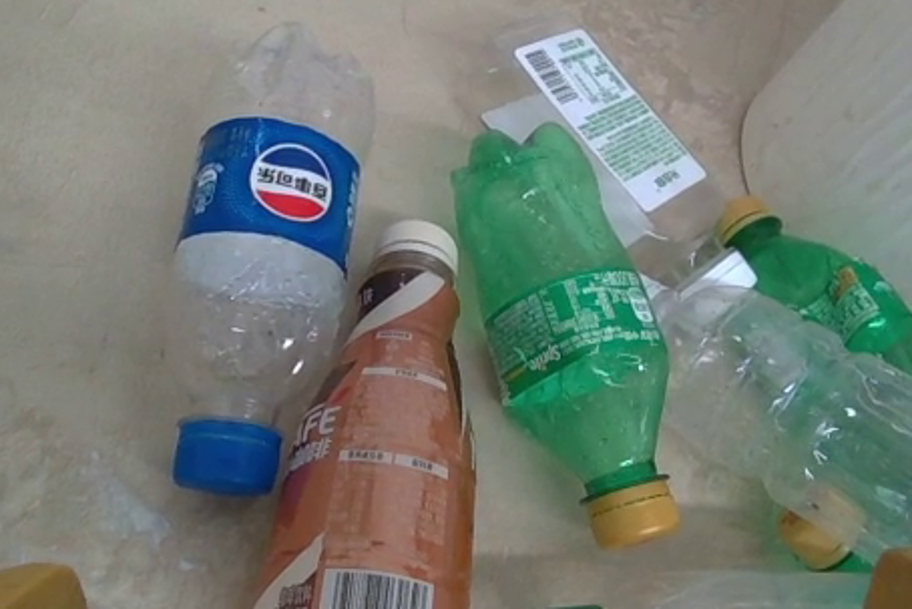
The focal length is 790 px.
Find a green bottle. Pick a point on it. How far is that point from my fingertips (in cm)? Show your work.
Where the fingertips would meet: pixel (468, 592), depth ≈ 9.4 cm
Green bottle: pixel (575, 340), depth ≈ 26.5 cm
Forward = object depth − fingertip depth = 26.5 − 9.4 = 17.1 cm
Right of the fingertips ≈ 3.8 cm
Down from the fingertips ≈ -2.3 cm
Straight-line distance = √(forward² + right² + down²) = √(17.1² + 3.8² + (-2.3)²) = 17.7 cm
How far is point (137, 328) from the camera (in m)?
0.263
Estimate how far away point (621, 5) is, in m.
0.469
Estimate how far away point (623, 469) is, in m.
0.268
